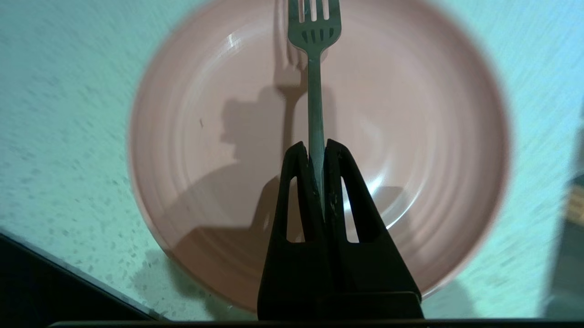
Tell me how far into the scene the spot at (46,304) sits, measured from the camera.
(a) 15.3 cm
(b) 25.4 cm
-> (a) 15.3 cm
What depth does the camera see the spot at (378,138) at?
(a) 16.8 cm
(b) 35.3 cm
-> (a) 16.8 cm
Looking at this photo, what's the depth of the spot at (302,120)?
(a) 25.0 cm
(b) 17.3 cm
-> (b) 17.3 cm
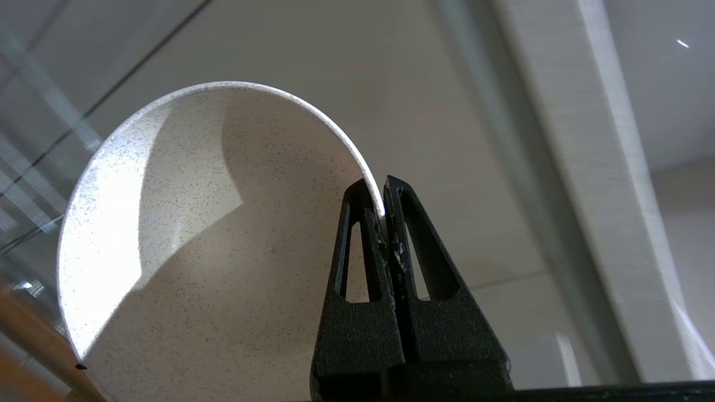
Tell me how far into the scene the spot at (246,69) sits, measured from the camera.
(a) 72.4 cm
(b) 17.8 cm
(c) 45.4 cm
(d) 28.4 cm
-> (d) 28.4 cm
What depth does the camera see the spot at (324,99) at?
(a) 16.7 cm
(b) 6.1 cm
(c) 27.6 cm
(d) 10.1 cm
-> (c) 27.6 cm
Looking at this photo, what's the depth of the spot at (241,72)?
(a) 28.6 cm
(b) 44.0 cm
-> (a) 28.6 cm
